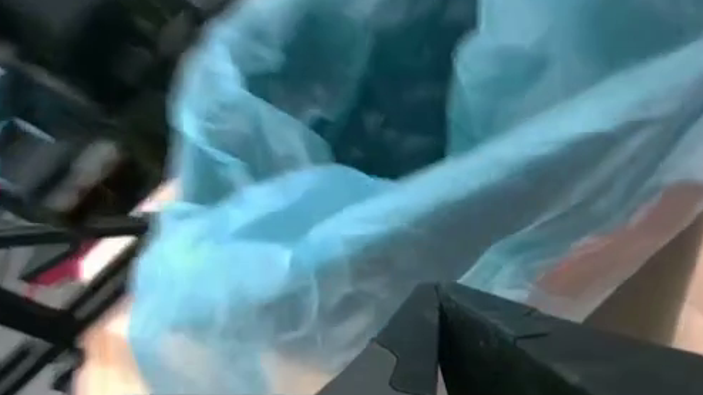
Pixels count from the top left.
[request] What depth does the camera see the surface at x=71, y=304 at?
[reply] 27.4in.
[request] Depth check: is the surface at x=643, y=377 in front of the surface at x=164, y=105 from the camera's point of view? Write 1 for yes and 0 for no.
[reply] 1
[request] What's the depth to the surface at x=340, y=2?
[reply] 8.3in.
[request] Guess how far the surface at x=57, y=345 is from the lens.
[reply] 25.9in.
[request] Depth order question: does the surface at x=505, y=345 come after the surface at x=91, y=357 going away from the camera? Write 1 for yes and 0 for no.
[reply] 0
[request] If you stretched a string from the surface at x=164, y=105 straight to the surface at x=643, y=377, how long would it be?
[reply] 10.8in.
